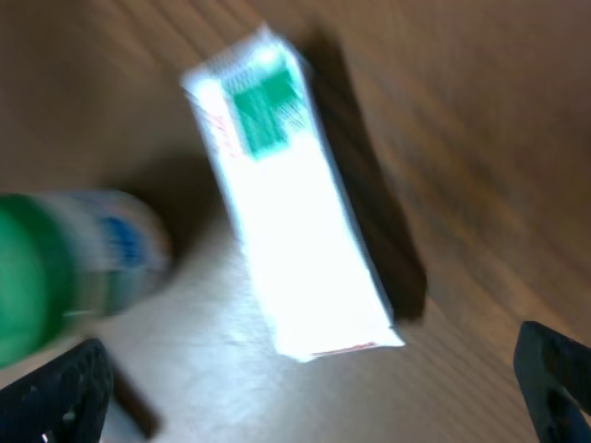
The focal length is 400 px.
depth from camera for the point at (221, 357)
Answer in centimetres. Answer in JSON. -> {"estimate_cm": 21.4}
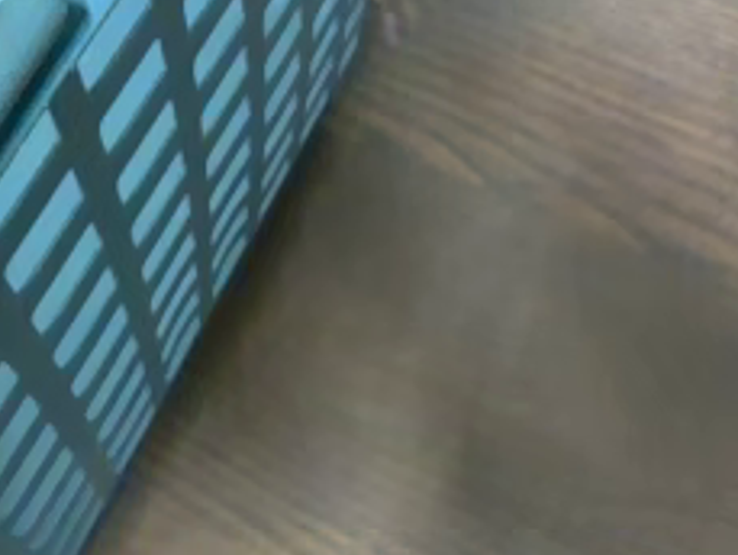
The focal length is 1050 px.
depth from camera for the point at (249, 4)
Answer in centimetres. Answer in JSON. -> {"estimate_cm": 26.6}
